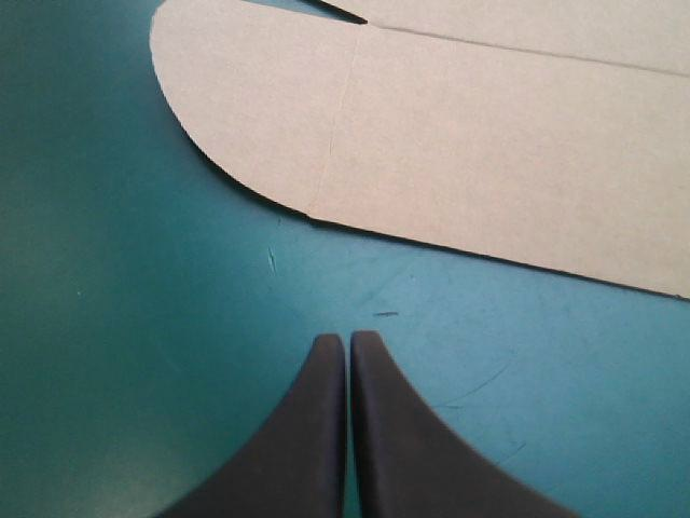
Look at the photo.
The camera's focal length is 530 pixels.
Input: What is the depth value of the surface at [510, 406] in cm?
Output: 19.5
Input: The surface at [27, 308] — depth in cm?
Output: 21.5
Input: Camera-to-surface at [224, 247] range in cm?
Output: 22.0
Input: please estimate depth for the surface at [295, 51]
Report lengths in cm.
Output: 24.6
